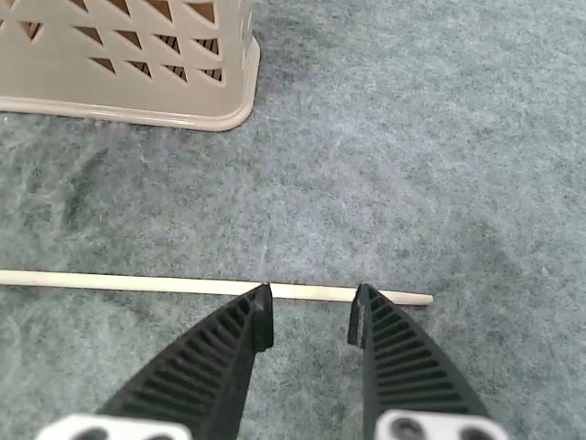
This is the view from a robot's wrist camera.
The spot at column 379, row 151 appears at a camera distance of 8.2 inches.
The worktop @ column 412, row 165 is at a depth of 8.1 inches.
Comparing the spot at column 162, row 180 with the spot at column 480, row 36, the object at greater depth is the spot at column 480, row 36.
The z-distance from the camera to the lone chopstick @ column 138, row 283 is 6.8 inches.
